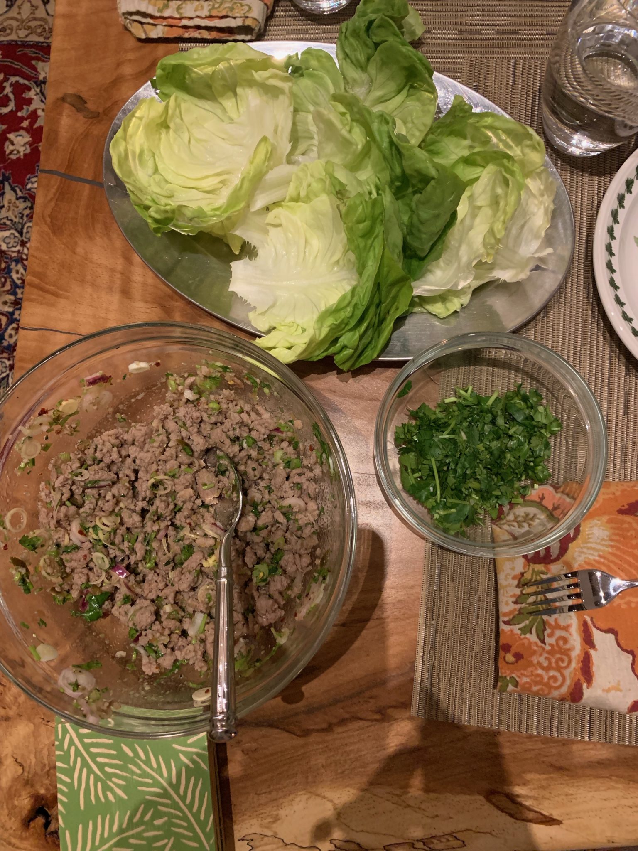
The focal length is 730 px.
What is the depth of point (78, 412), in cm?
52.3
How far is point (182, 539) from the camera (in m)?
0.498
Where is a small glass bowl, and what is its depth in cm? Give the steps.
Position in the image: (485, 379)
Opposite edges: (384, 397), (606, 461)
Size in the image = √((606 - 384)² + (461 - 397)²) = 231 px
Real size ≈ 17.5 cm
Distance from the camera = focal length · real size / size in the image = 730 · 17.5 / 231 = 55.3 cm
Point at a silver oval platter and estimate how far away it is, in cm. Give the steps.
Position in the image: (413, 330)
Opposite edges: (117, 221), (563, 276)
Size in the image = √((563 - 117)² + (276 - 221)²) = 449 px
Real size ≈ 34.3 cm
Distance from the camera = focal length · real size / size in the image = 730 · 34.3 / 449 = 55.8 cm
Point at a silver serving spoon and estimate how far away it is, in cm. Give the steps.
Position in the image: (223, 606)
Opposite edges: (223, 741), (225, 455)
Size in the image = √((225 - 223)² + (741 - 455)²) = 286 px
Real size ≈ 17.3 cm
Distance from the camera = focal length · real size / size in the image = 730 · 17.3 / 286 = 44.2 cm
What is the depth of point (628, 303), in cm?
55.1
